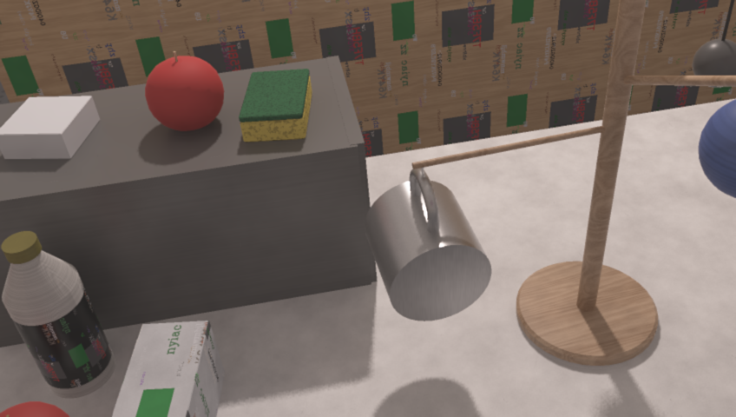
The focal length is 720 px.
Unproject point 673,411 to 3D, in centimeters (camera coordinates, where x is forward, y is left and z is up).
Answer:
(65.3, -27.7, -18.3)

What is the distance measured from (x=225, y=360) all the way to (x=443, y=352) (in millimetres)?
223

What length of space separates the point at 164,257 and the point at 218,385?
0.472 ft

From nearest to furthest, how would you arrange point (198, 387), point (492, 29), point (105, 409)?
1. point (198, 387)
2. point (105, 409)
3. point (492, 29)

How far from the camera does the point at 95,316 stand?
706 mm

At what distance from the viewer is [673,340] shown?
0.718 meters

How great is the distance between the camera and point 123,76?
1243 millimetres

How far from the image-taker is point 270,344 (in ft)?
2.474

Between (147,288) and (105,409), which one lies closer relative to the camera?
(105,409)

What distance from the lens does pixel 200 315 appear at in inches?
31.30

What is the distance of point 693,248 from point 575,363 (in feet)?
0.753

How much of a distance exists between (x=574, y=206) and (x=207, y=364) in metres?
0.487

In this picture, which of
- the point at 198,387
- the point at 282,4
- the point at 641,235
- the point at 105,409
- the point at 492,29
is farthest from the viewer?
the point at 492,29

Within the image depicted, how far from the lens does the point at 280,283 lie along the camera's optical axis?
31.12 inches

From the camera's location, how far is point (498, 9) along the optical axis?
128.9 centimetres

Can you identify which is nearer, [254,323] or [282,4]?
[254,323]

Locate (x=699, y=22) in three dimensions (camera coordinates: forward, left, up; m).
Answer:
(1.374, -0.631, 0.355)

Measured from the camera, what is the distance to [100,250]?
2.378ft

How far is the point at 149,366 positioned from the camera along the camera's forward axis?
64.1cm

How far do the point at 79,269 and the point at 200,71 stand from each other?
0.776 ft

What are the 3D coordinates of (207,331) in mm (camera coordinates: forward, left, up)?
(674, 150, -115)

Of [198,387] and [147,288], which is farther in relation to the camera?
[147,288]

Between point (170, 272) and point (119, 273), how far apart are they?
51mm
